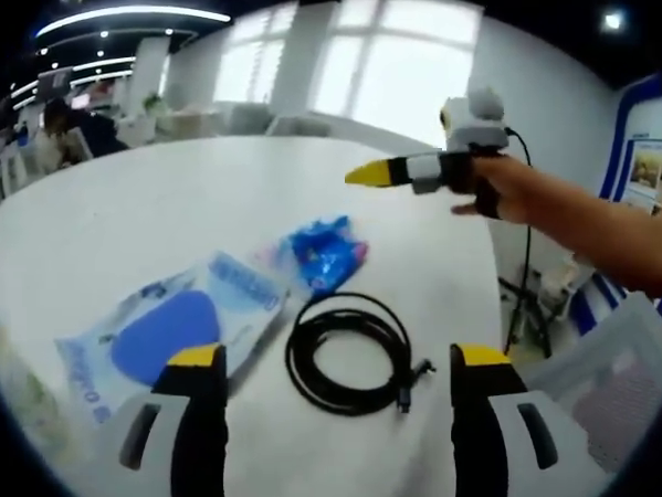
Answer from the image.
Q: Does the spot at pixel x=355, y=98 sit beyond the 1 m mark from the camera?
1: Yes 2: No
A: 1
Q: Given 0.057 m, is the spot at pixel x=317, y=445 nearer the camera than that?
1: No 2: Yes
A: 1
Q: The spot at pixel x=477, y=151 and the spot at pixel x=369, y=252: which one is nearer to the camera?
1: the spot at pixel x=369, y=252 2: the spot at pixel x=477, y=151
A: 2
